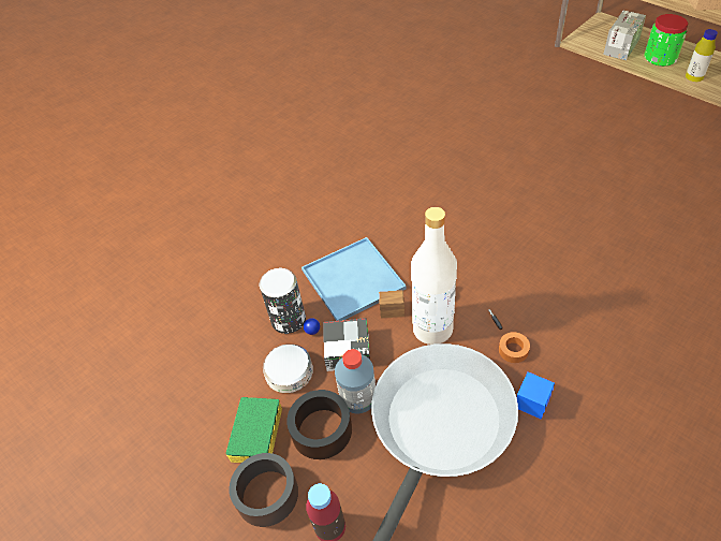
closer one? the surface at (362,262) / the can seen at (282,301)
can seen at (282,301)

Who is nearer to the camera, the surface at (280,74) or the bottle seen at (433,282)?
bottle seen at (433,282)

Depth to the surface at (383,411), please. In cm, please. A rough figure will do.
104

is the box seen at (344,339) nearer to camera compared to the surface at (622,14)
yes

